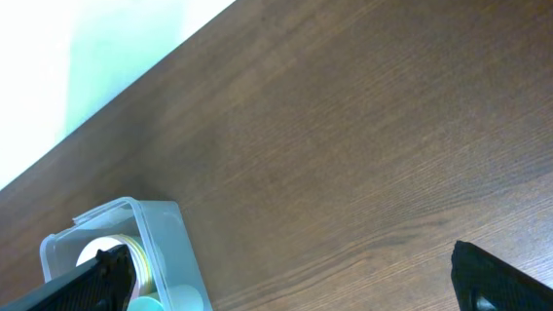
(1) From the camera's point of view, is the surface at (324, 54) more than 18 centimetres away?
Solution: Yes.
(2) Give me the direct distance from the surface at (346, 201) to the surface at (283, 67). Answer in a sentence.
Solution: I'd say 20.5 centimetres.
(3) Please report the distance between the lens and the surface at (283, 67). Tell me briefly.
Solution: 45.0 centimetres from the camera.
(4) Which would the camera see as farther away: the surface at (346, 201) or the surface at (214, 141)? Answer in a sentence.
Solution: I think the surface at (214, 141).
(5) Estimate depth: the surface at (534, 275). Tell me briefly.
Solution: Roughly 32.5 centimetres from the viewpoint.
